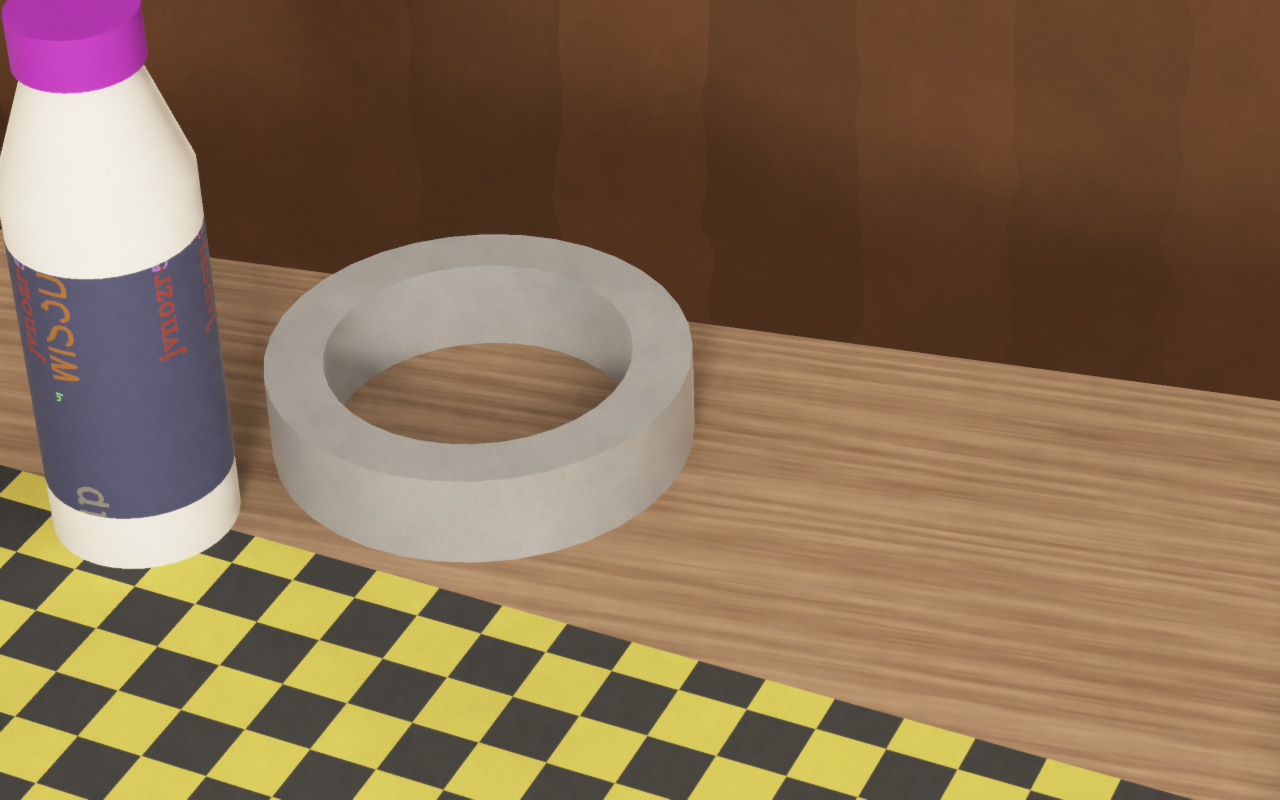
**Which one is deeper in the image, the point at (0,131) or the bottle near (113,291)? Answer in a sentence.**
Between the bottle near (113,291) and the point at (0,131), the one lying at greater depth is the point at (0,131).

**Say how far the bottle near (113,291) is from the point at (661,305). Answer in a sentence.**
As the crow flies, the bottle near (113,291) to the point at (661,305) is 150 mm.

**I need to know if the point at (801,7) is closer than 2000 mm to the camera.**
Yep.

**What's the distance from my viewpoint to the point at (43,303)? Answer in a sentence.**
The camera sees the point at (43,303) at a depth of 727 mm.

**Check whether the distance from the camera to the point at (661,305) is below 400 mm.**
Nope.

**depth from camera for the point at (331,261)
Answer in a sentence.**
Along the camera's viewing axis, the point at (331,261) is 1169 mm out.

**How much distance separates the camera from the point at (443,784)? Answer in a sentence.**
In camera coordinates, the point at (443,784) has a depth of 703 mm.

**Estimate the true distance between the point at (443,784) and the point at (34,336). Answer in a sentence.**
The distance separating the point at (443,784) and the point at (34,336) is roughly 140 mm.

